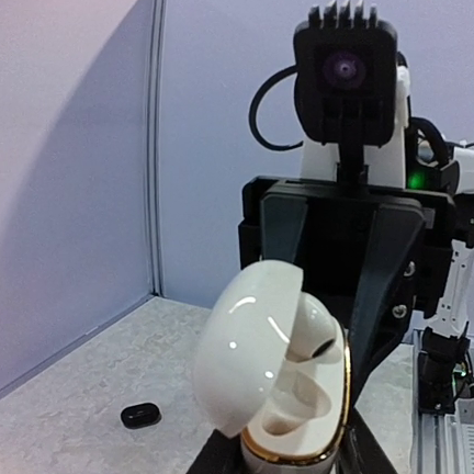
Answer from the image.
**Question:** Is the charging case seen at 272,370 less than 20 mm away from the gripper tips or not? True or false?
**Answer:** false

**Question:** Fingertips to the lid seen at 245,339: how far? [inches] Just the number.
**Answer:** 1.6

